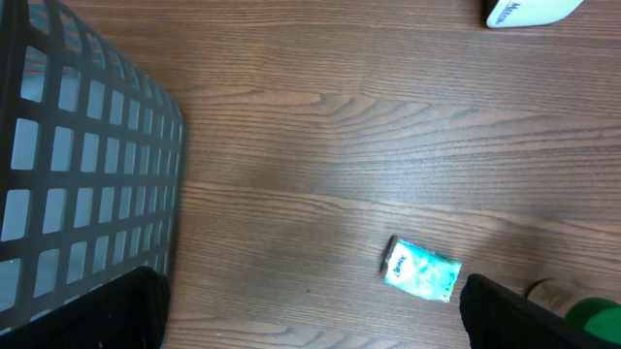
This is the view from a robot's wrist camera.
the teal packet real width = 5 centimetres
the teal packet size along longest axis = 8 centimetres
distance from camera to the green lid at pixel <594, 314> = 28 centimetres
dist the green lid at pixel <594, 314> to the teal packet at pixel <421, 271> = 15 centimetres
